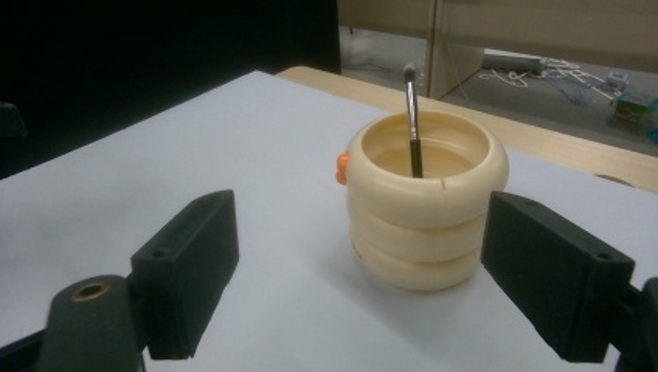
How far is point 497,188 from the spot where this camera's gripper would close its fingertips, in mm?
120

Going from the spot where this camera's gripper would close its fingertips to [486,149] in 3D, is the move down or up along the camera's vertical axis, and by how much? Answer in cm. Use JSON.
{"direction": "up", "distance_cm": 3.0}

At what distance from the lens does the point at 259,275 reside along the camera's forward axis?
0.893 ft

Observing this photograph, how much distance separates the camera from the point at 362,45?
8.725ft

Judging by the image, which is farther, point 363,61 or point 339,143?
point 363,61

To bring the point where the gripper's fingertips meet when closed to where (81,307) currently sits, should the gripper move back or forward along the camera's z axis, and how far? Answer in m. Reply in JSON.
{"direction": "back", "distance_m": 0.058}

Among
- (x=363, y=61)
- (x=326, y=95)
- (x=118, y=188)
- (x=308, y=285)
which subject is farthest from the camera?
(x=363, y=61)

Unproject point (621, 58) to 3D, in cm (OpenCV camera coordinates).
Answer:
(107.6, -47.0, 123.2)

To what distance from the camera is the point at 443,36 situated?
1.615 m

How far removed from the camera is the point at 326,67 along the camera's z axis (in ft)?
4.383

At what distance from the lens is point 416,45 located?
2.514m

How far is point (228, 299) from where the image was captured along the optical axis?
0.257 m

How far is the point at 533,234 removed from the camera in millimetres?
68

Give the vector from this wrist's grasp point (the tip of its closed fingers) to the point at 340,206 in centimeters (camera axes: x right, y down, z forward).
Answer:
(0.3, 1.4, 21.1)

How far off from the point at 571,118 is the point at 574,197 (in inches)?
65.76

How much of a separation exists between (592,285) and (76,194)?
18.37 inches

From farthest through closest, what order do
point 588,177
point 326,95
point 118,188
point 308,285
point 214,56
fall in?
point 214,56 > point 326,95 > point 118,188 > point 588,177 > point 308,285

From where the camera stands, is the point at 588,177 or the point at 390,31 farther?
the point at 390,31

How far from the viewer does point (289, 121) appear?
1.517ft

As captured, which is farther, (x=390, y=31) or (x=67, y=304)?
(x=390, y=31)

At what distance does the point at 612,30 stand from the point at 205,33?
139.3 cm

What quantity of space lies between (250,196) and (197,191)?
0.207 ft

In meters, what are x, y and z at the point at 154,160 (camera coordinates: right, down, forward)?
(-0.219, -0.032, 0.422)

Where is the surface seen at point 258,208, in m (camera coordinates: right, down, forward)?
(-0.069, 0.022, 0.333)

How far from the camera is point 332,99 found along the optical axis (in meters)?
0.497

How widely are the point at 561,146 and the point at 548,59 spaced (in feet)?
6.857

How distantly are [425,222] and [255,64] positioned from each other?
0.980m
